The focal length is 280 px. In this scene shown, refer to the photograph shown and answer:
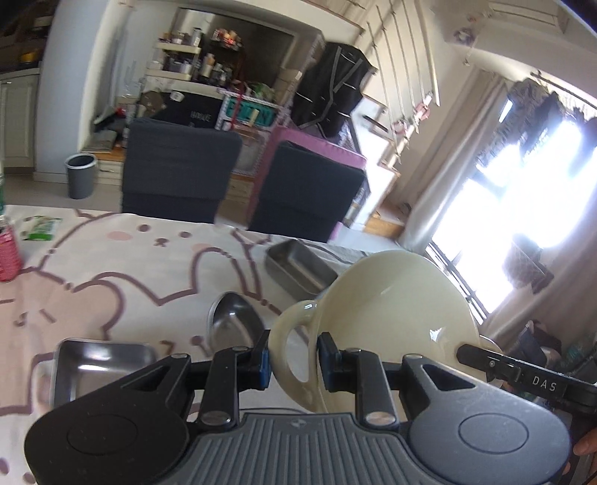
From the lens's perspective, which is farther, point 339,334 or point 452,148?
point 452,148

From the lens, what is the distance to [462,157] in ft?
7.608

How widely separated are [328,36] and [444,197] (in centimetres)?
193.9

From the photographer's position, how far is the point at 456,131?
2398 mm

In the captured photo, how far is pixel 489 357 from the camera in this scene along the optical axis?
0.191 metres

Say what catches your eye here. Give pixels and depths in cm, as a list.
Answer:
- cream bowl [395, 317]: 20.4 cm
- bench [111, 268]: 39.4 cm

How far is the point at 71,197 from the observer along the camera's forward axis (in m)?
1.419

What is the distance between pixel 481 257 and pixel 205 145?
2.672 metres

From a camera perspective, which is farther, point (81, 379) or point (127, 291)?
point (127, 291)

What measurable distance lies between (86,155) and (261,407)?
6.797 ft

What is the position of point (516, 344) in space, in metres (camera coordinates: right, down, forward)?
(1.533, 0.503, 1.451)

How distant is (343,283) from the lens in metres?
0.173

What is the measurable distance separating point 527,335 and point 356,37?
232.9 cm

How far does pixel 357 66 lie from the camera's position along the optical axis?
4.956ft

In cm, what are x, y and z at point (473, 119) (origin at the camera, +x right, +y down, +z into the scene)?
(182.4, -158.2, 213.4)

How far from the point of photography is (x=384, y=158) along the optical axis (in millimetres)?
2215

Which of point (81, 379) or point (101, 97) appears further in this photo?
point (101, 97)

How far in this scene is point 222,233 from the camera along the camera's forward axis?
57.4cm
